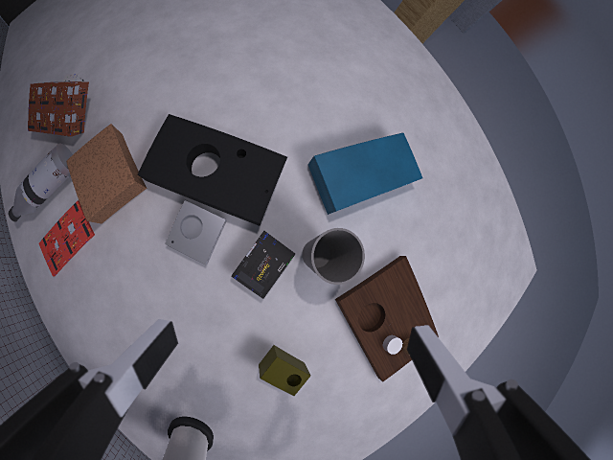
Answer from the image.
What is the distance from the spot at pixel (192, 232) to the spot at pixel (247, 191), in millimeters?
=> About 112 mm.
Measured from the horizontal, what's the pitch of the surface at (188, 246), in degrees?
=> About 0°.
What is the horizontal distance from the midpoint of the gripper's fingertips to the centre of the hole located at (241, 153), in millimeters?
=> About 187 mm.
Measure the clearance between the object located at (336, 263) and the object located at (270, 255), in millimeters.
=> About 13 mm.
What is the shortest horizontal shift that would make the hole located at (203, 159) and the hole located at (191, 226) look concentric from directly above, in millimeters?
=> About 102 mm.
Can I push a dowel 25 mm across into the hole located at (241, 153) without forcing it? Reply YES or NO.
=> NO.
